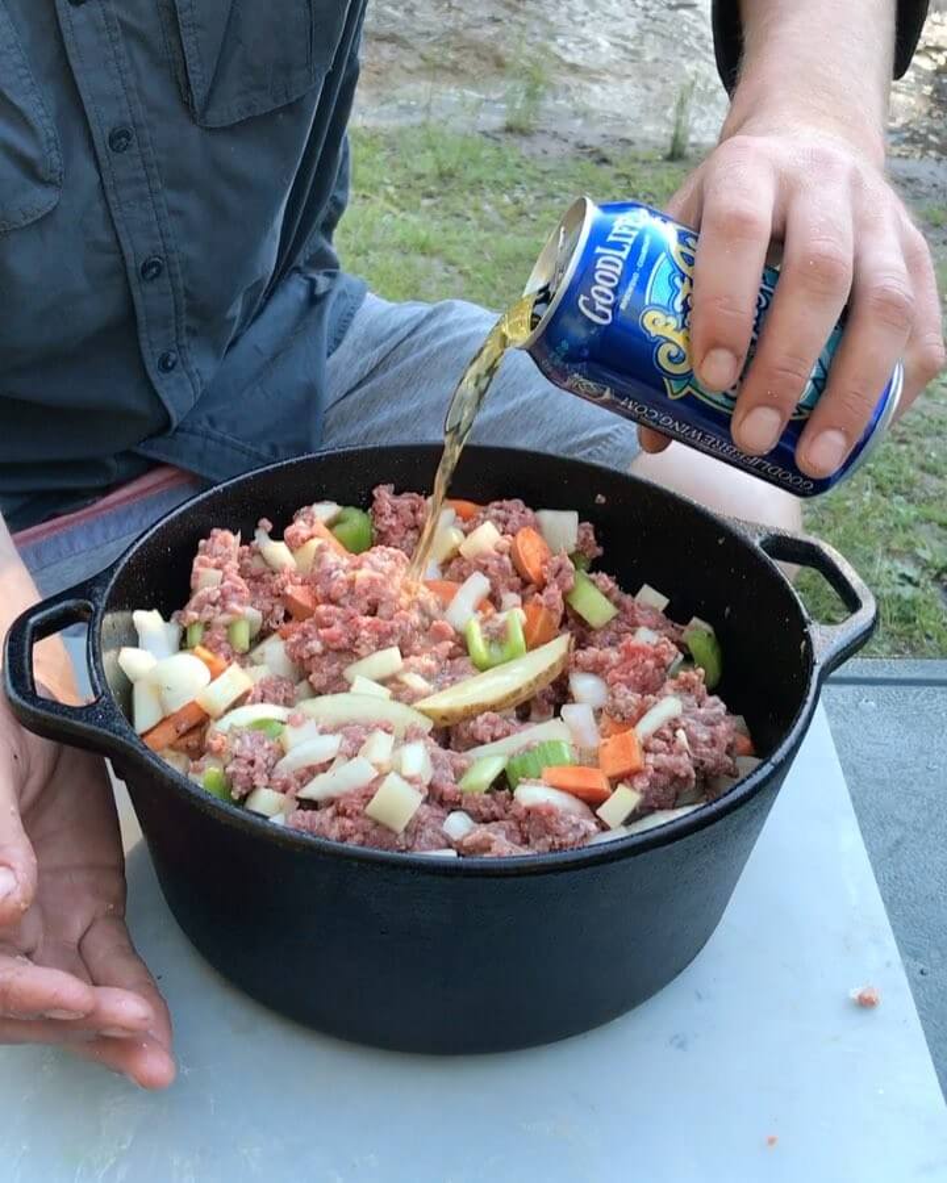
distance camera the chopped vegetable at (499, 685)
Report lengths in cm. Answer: 76.5 cm, roughly.
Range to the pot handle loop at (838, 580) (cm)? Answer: It's roughly 77.1 cm from the lens.
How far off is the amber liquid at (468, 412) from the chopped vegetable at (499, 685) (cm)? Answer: It's about 11.3 cm.
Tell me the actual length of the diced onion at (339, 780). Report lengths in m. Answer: Probably 0.030 m.
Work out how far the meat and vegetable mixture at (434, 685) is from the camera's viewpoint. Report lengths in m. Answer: 0.776 m from the camera.
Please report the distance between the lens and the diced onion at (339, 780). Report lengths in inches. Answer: Depth: 27.9 in.
